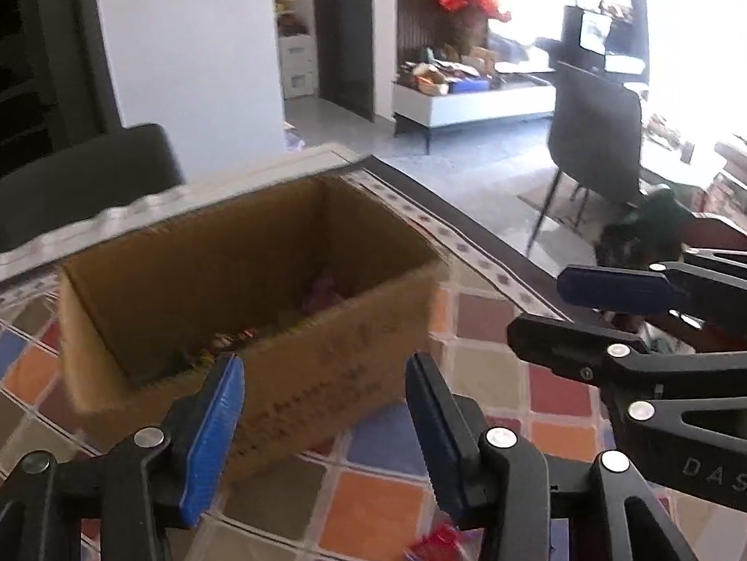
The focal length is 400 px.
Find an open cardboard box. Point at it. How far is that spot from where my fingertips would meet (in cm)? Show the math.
Where the fingertips would meet: pixel (323, 363), depth ≈ 13.1 cm
Open cardboard box: pixel (329, 363), depth ≈ 23.2 cm
Forward = object depth − fingertip depth = 23.2 − 13.1 = 10.1 cm
Right of the fingertips ≈ 0.3 cm
Down from the fingertips ≈ 2.7 cm
Straight-line distance = √(forward² + right² + down²) = √(10.1² + 0.3² + 2.7²) = 10.5 cm
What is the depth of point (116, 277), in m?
0.284
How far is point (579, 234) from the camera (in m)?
1.693
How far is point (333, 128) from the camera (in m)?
2.903
